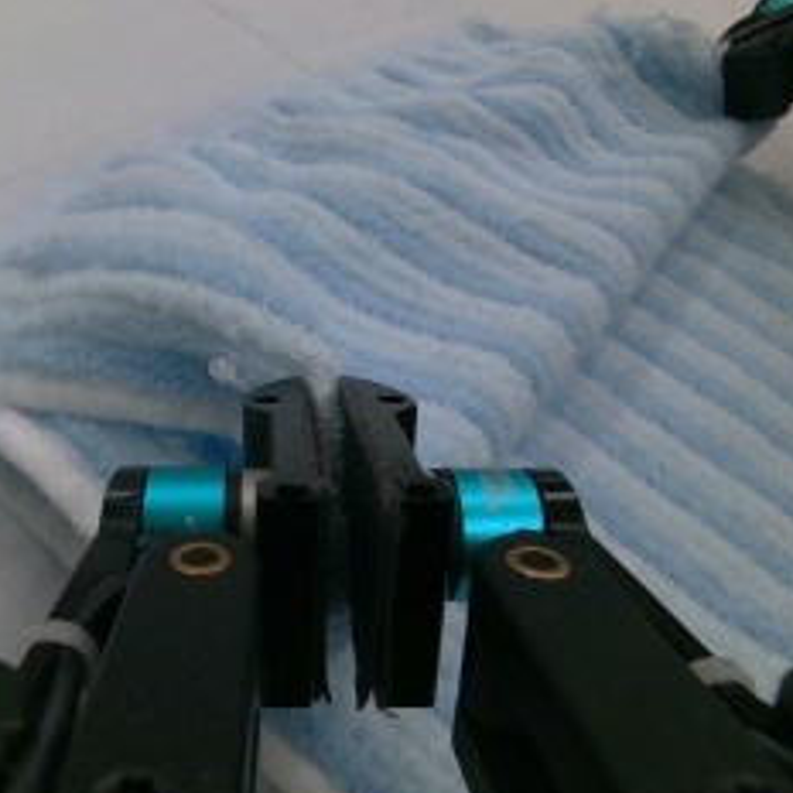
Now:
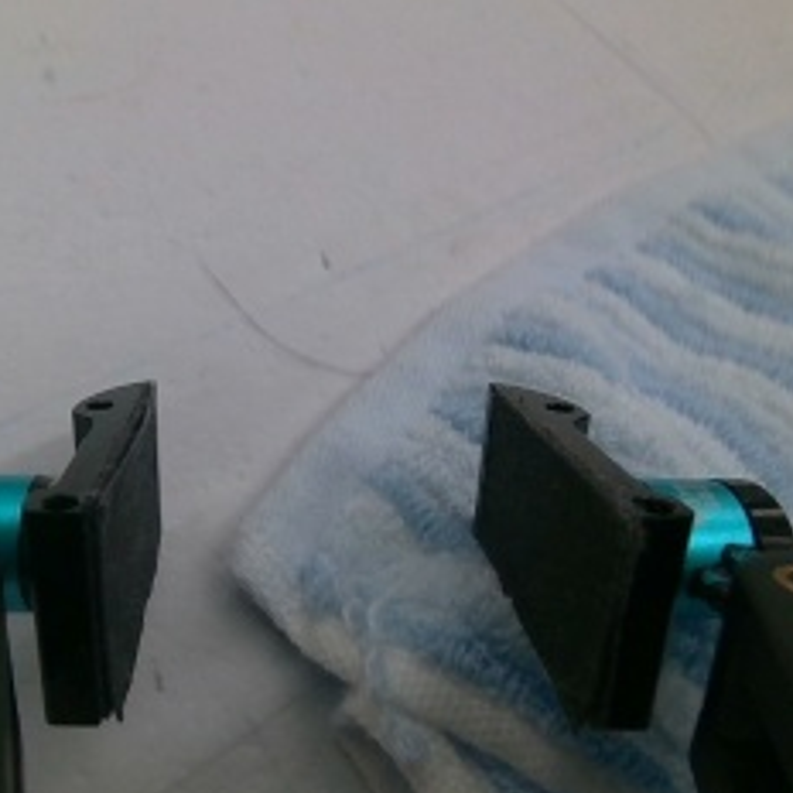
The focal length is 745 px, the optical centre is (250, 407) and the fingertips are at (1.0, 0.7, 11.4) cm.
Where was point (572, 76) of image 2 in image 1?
[192, 37]
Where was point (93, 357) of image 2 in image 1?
out of view
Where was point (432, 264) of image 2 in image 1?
[65, 172]
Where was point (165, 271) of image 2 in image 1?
out of view
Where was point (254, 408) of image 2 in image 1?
out of view
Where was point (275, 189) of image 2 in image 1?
out of view
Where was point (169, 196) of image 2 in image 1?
out of view
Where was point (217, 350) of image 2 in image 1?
out of view
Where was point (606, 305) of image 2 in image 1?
[195, 169]
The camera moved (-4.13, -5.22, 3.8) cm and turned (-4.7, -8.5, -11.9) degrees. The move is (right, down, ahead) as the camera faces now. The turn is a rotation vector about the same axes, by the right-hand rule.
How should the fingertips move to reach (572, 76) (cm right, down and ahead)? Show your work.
Same point in image 1: (192, 37)
Lens distortion: small
With the camera's turn undone = (192, 37) rotated by (4.7, 8.5, 11.9) degrees = (390, -38)
Parallax in x = 390 − 572 = -182 px
Pixels from centre = 390 − 250 = 140 px
Depth = (focal length × move right − pixels from centre × move ahead) / parallax = (745 × (-4.13) − 140 × 3.8) / (-182) = (-3076.85 − 532) / (-182) = -3608.85 / (-182) = 19.8 cm
Right of the camera ≈ 8.7 cm
Down from the camera ≈ -8.9 cm
Offset = (right, down, depth) − fingertips = (8.7, -8.9, 19.8) − (1.0, 0.7, 11.4) = (7.7, -9.6, 8.4) cm
Would closing now pinch that exact spot? no
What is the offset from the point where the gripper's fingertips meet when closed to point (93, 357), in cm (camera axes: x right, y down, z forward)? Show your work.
Same point in image 1: out of view, so can't triangulate
Depth by eye ≈ 12.4 cm
Right of the camera = (x − centre x) × depth / focal length = (93 − 250) × 12.4 / 745 = -2.6 cm
Down from the camera = (y − centre y) × depth / focal length = (357 − 407) × 12.4 / 745 = -0.8 cm
Offset = (right, down, depth) − fingertips = (-2.6, -0.8, 12.4) − (1.0, 0.7, 11.4) = (-3.6, -1.5, 1.0) cm
Would closing now pinch that exact spot? maybe
